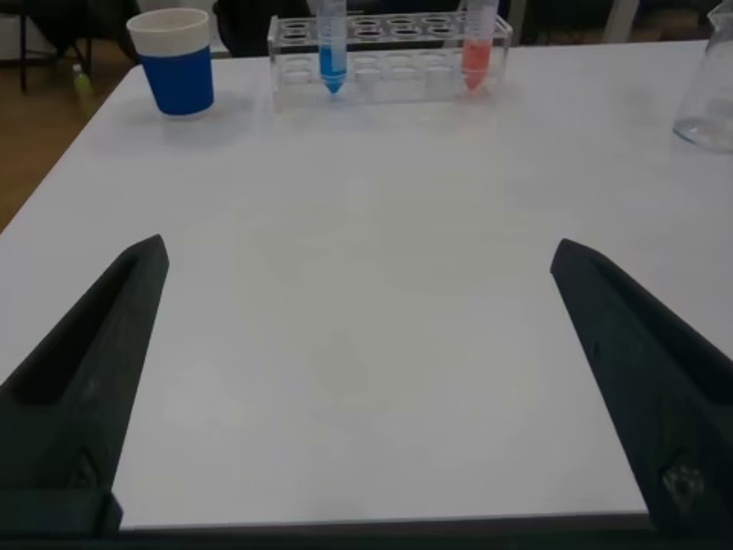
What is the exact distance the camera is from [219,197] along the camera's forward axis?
1.284 ft

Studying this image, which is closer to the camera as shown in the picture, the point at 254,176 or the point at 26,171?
the point at 254,176

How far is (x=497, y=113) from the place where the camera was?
0.510 metres

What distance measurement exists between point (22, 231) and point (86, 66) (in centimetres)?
254.0

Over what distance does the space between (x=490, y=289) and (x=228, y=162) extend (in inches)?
10.00

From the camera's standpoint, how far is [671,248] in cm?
35.8

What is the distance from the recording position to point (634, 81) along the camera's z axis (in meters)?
0.573

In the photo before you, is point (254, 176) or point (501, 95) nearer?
point (254, 176)

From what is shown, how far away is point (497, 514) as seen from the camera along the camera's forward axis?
216 mm

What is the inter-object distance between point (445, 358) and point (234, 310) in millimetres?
129

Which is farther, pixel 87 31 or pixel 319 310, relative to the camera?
pixel 87 31

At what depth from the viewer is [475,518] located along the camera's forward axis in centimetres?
21.5

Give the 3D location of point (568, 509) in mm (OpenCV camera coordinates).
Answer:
(86, 101, 219)

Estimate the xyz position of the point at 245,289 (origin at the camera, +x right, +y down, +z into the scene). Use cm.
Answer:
(-7.9, 0.9, 31.5)

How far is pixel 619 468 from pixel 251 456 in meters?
0.170

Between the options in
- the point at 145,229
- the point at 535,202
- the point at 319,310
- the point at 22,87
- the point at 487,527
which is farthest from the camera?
the point at 22,87

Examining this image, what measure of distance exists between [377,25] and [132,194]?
31.4 centimetres

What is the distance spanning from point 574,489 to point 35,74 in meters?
3.186

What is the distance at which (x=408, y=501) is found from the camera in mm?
219

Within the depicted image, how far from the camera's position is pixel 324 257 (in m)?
0.339

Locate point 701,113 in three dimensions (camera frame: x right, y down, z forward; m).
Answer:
(0.286, -0.138, 0.446)

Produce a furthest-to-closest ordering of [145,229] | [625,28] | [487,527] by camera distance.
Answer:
[625,28], [145,229], [487,527]

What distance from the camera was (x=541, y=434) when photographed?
24.7cm
